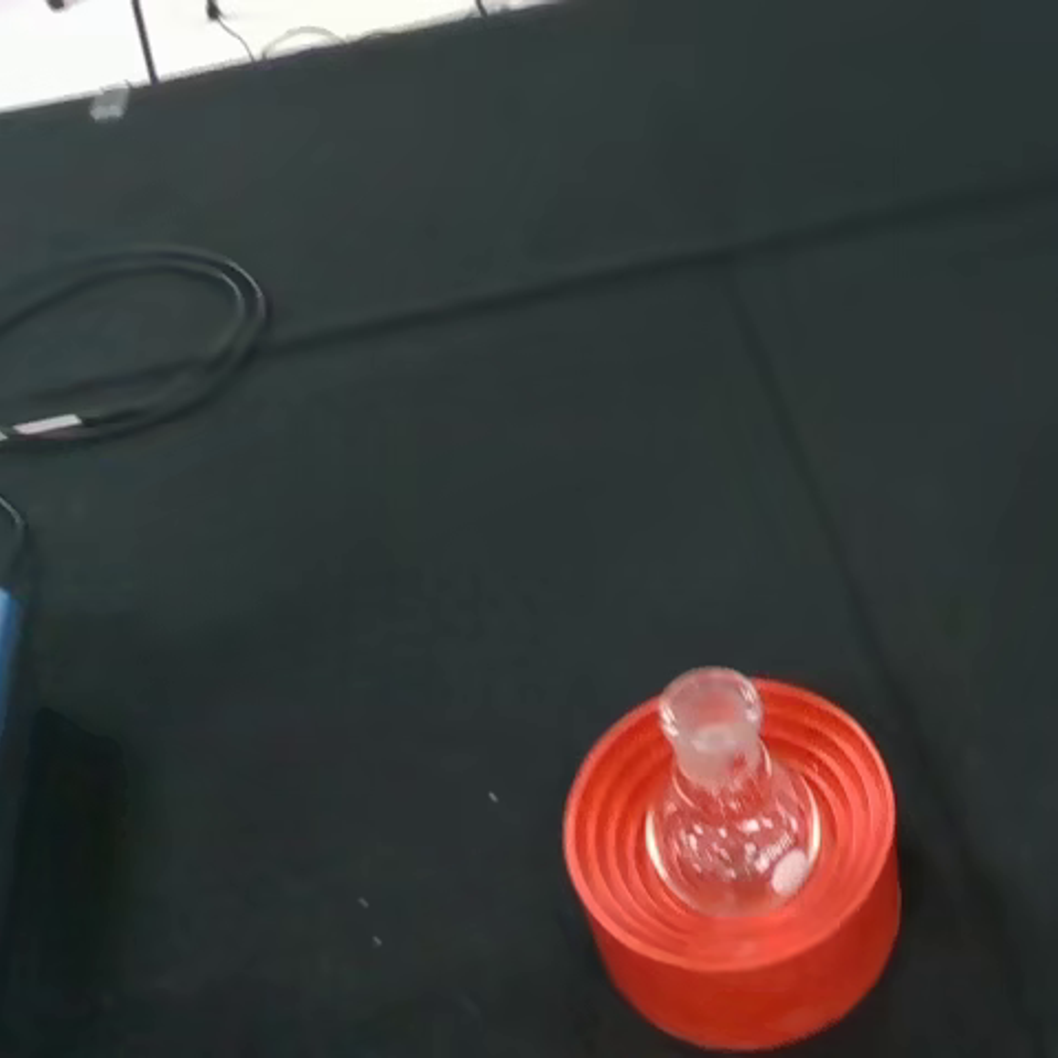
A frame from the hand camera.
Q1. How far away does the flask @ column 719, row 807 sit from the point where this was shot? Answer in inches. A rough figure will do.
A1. The flask @ column 719, row 807 sits about 14 in away.

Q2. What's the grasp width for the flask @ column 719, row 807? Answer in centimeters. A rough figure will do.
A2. Somewhere near 4 cm.

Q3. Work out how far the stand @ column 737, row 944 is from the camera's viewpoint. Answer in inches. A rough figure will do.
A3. Looks like 14 in.

